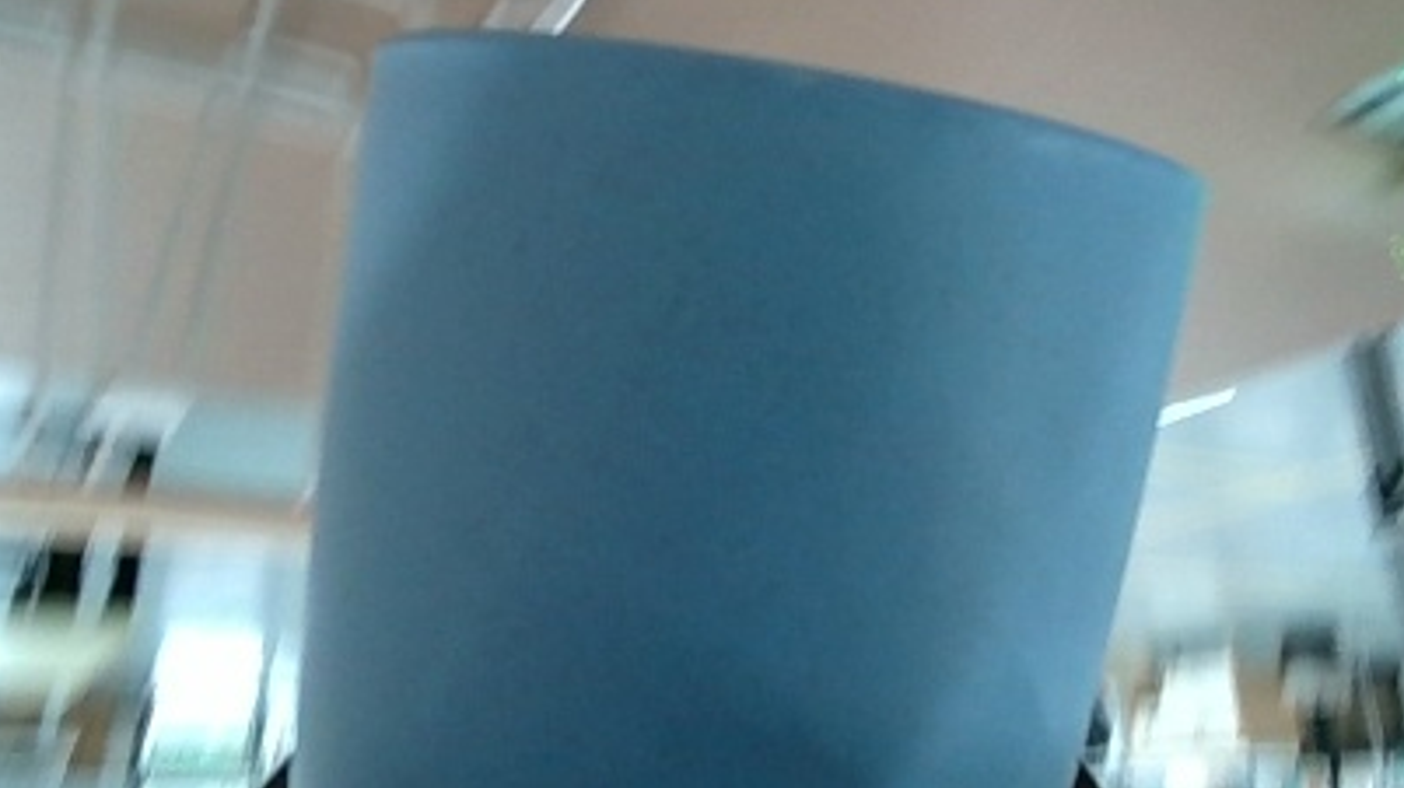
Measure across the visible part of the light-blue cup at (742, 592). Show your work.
Actual span: about 6.9 cm
Opposite edges: (313, 539), (1106, 638)
Apparent span = sqrt((1106 - 313)^2 + (638 - 539)^2) = 799 px
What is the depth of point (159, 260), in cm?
62.0
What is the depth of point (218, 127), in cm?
50.4
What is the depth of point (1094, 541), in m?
0.113
